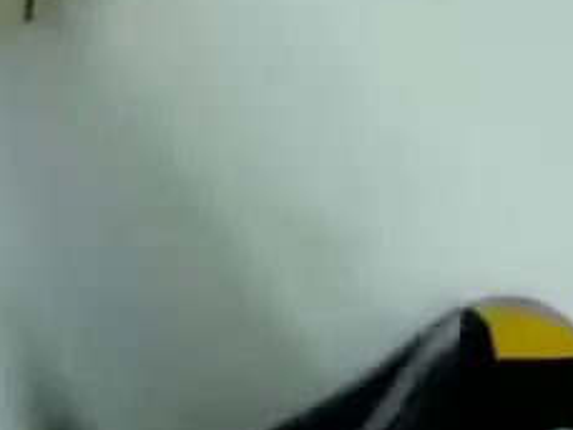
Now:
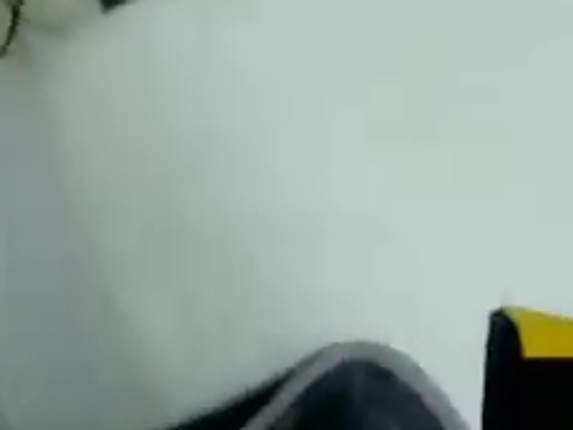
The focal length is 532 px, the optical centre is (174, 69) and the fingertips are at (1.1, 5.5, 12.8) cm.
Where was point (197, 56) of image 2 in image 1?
out of view
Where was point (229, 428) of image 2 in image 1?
[349, 429]
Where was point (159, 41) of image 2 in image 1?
out of view
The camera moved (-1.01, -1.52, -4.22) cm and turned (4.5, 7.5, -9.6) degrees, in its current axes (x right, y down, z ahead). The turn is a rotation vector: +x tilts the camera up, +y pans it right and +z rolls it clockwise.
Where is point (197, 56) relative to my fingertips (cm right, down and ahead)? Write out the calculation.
Match in image 1: out of view, so can't triangulate
Estimated depth ≈ 34.3 cm
Right of the camera = (x - centre x) · depth / focal length = (197 - 174) · 34.3 / 532 = 1.5 cm
Down from the camera = (y - centre y) · depth / focal length = (56 - 69) · 34.3 / 532 = -0.8 cm
Offset = (right, down, depth) - fingertips = (1.5, -0.8, 34.3) - (1.1, 5.5, 12.8) = (0.4, -6.3, 21.5) cm
Between the fingers? no
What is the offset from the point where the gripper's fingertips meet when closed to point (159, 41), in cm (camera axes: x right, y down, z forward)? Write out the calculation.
Match in image 1: out of view, so can't triangulate
Estimated depth ≈ 36.1 cm
Right of the camera = (x - centre x) · depth / focal length = (159 - 174) · 36.1 / 532 = -1.0 cm
Down from the camera = (y - centre y) · depth / focal length = (41 - 69) · 36.1 / 532 = -1.9 cm
Offset = (right, down, depth) - fingertips = (-1.0, -1.9, 36.1) - (1.1, 5.5, 12.8) = (-2.1, -7.4, 23.3) cm
Between the fingers? no
